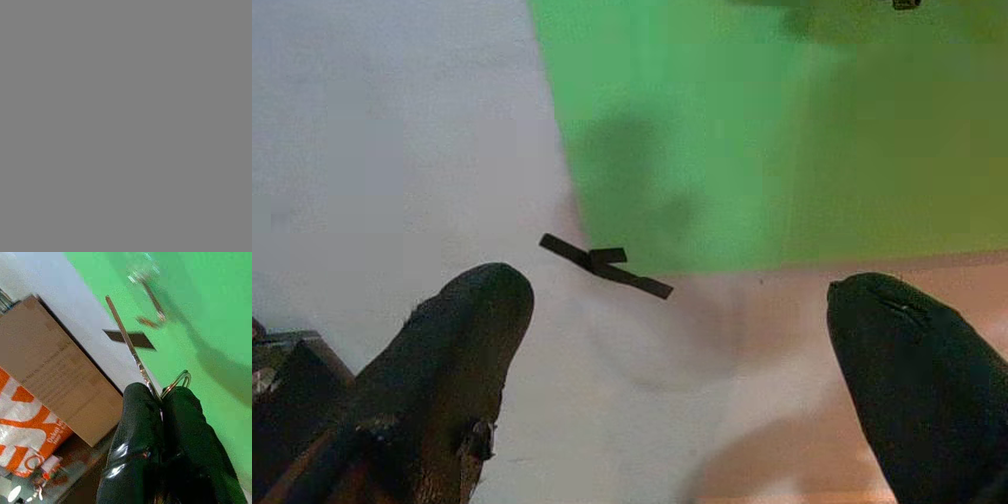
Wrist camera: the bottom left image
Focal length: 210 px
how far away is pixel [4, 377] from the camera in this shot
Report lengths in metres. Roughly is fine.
0.66

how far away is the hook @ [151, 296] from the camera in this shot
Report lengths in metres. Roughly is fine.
0.11

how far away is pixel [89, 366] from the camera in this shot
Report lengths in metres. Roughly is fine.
0.56

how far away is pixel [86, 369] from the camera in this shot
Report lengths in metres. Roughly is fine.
0.57

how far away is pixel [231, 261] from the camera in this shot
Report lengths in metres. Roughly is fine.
0.07

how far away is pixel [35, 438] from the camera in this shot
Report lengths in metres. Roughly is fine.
0.71

